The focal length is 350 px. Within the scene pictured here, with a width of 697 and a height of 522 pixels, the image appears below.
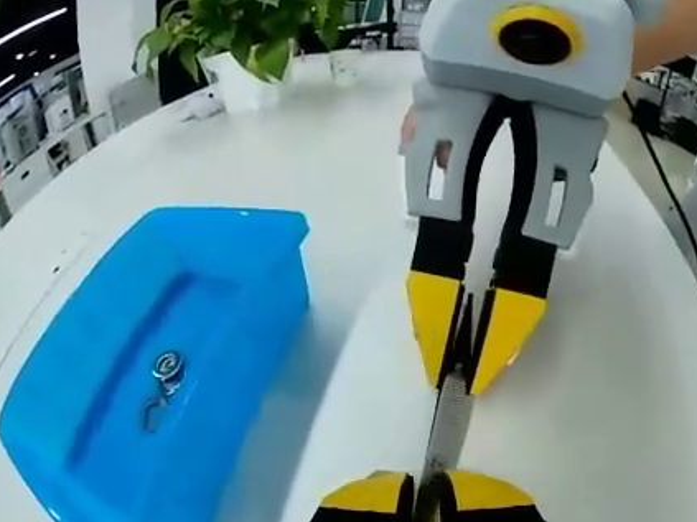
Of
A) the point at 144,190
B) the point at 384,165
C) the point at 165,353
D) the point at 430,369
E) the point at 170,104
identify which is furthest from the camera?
the point at 170,104

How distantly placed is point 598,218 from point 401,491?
0.280 m

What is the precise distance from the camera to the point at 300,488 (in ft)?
0.381

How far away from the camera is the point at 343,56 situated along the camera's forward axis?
669 mm

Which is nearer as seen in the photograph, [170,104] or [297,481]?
[297,481]

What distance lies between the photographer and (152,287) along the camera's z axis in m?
0.206

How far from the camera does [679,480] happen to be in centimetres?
7.9

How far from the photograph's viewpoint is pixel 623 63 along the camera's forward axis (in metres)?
0.074

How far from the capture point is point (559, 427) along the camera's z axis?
119mm

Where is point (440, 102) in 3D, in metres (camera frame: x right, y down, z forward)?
(0.034, -0.067, 0.131)

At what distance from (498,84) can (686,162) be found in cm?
484.6

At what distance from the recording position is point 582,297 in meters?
0.177

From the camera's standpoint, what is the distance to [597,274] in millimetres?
193

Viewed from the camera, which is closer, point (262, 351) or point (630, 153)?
point (262, 351)

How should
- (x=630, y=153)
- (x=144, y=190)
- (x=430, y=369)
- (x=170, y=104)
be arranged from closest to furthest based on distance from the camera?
(x=430, y=369)
(x=144, y=190)
(x=170, y=104)
(x=630, y=153)

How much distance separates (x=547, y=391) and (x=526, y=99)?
0.432ft

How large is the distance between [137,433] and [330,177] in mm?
262

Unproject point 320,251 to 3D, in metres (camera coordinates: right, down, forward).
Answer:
(-0.019, -0.007, 0.233)

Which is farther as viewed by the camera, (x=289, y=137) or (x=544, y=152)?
(x=289, y=137)

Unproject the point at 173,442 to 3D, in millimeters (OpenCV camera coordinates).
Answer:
(-59, 53, 90)

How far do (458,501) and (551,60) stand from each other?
0.441 feet

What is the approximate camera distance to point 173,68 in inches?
47.28

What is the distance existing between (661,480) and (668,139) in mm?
5557
